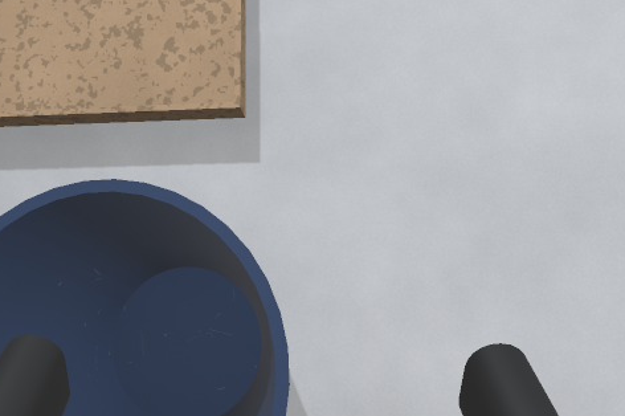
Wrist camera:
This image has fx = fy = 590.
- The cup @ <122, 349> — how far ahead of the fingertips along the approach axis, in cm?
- 8 cm
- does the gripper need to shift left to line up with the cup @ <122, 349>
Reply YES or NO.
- YES
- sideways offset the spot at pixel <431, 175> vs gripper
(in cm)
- 6 cm to the right
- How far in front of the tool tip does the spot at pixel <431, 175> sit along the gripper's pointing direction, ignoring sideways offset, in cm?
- 11 cm
